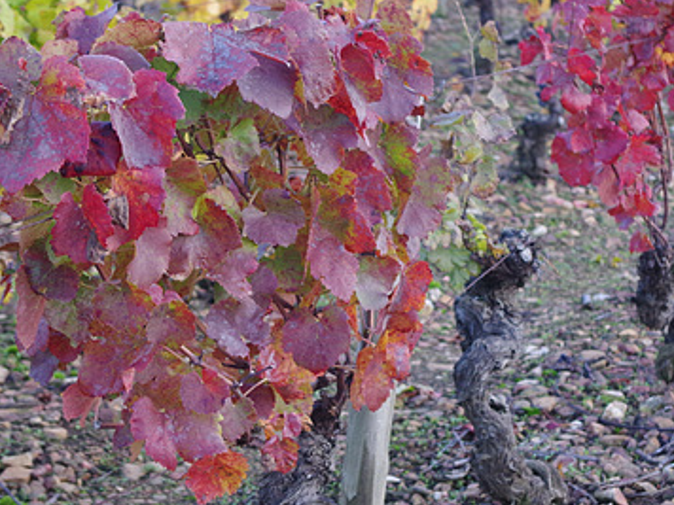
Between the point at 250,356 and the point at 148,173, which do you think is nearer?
the point at 148,173

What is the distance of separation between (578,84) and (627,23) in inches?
8.2

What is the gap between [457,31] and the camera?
8159 mm

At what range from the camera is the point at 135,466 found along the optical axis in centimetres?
290

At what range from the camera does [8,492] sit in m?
2.72

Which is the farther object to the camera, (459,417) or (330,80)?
(459,417)

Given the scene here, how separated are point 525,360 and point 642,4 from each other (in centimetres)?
135

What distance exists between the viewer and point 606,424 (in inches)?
116

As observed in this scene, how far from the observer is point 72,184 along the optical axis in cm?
132

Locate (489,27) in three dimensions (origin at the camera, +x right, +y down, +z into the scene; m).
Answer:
(0.36, -0.54, 2.35)

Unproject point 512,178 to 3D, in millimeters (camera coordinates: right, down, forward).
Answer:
(953, -401, 5324)

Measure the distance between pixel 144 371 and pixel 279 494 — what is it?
24.2 inches

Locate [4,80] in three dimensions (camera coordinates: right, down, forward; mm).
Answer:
(-414, -214, 1229)

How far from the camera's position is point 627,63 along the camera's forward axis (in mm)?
2674

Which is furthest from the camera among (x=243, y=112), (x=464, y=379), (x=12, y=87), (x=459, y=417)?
(x=459, y=417)

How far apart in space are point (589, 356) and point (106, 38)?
2399mm

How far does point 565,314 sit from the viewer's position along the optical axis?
383 cm

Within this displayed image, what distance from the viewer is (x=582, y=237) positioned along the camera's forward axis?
4674 millimetres

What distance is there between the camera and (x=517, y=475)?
246 centimetres

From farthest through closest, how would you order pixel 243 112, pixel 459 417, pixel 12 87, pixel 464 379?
pixel 459 417 > pixel 464 379 > pixel 243 112 > pixel 12 87

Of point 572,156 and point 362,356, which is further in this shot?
point 572,156

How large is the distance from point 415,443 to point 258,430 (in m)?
0.99

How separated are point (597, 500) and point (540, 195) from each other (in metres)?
2.78
